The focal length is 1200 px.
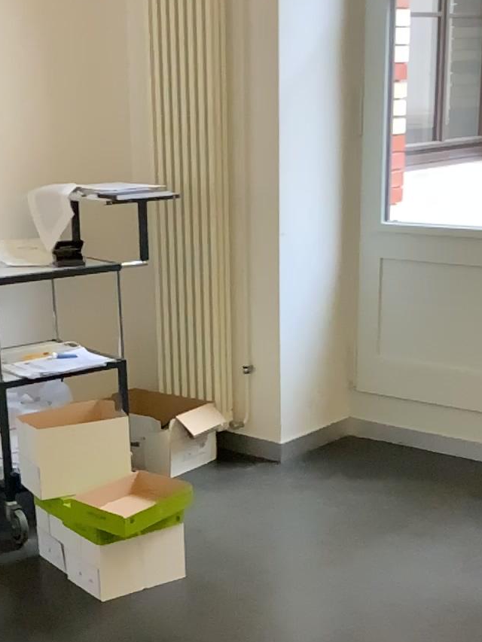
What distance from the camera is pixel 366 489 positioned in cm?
447

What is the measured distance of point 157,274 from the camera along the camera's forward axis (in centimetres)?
482

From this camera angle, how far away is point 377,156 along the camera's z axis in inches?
195

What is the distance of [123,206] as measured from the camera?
4.27 meters

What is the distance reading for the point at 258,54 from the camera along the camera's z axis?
460 cm

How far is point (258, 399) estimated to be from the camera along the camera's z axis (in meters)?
4.84

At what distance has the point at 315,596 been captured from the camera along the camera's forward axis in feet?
11.6

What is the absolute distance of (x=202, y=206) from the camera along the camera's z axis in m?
4.77

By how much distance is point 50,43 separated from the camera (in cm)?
472
